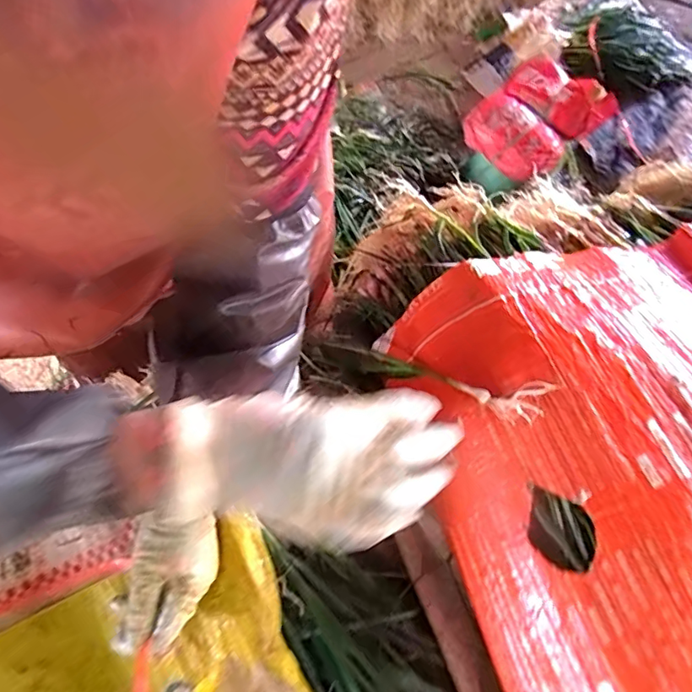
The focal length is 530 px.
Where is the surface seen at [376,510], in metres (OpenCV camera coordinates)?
(0.018, 0.094, 0.303)

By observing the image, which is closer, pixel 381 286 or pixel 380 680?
pixel 380 680

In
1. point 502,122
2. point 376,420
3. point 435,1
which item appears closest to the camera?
point 376,420

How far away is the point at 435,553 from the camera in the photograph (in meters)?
0.54

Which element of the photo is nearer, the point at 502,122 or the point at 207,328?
the point at 207,328

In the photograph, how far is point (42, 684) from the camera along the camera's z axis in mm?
457

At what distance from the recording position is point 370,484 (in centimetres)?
30.3

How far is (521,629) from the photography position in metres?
0.42

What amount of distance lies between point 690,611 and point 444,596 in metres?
0.22

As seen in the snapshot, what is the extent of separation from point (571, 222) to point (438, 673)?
526 millimetres

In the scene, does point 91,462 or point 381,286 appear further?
point 381,286

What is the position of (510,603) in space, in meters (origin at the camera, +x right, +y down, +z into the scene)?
(0.135, 0.210, 0.427)

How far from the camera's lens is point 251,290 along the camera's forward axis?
1.084ft

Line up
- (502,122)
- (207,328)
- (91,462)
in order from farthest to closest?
(502,122) > (207,328) > (91,462)

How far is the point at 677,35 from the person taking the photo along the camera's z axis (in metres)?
1.78

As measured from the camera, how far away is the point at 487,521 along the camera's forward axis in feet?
1.49

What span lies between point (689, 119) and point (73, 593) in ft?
6.79

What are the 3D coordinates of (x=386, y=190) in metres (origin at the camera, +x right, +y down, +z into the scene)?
(0.104, -0.392, 1.313)

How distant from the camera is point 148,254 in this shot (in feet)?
1.27

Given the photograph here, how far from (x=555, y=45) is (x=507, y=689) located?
1.76 meters

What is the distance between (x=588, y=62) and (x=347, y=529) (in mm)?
1739

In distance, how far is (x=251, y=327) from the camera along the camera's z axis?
0.36m

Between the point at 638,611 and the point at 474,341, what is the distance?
25.0 centimetres
